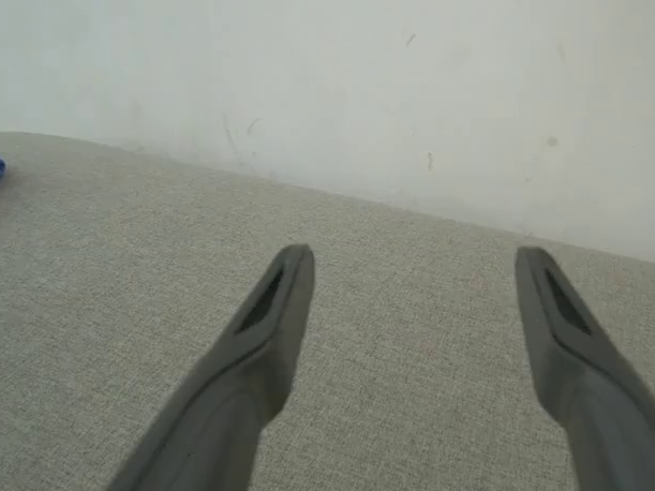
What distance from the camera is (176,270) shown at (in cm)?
37.3

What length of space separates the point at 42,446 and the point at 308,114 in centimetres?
42.0

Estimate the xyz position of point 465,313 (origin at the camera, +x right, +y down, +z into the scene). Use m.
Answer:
(0.086, 0.043, 0.328)

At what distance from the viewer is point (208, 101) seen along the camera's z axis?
657 mm

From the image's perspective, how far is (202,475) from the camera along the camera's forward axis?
0.073m

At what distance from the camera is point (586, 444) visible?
6.7 cm

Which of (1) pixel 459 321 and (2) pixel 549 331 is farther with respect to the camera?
(1) pixel 459 321

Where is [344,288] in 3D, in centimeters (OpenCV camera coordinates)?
(1.1, 2.8, 35.2)

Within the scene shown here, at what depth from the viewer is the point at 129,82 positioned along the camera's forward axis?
702mm

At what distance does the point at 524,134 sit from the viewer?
48.8 cm

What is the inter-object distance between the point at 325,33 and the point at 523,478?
446mm

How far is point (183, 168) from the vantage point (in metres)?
0.542

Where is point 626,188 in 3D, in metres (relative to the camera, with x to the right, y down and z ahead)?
(0.284, -0.053, 0.467)

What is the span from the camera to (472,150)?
52.4cm

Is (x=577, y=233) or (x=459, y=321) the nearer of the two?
(x=459, y=321)

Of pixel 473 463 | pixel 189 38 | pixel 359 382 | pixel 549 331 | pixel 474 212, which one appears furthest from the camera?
pixel 189 38

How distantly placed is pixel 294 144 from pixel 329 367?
1.262ft

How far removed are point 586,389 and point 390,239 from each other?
342 millimetres

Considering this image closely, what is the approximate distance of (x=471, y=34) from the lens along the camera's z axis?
460 mm

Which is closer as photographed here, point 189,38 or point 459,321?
point 459,321

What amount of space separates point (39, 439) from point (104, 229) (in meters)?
0.186

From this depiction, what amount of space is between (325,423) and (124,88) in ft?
1.934

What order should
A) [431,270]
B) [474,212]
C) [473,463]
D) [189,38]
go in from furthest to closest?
[189,38] > [474,212] > [431,270] > [473,463]
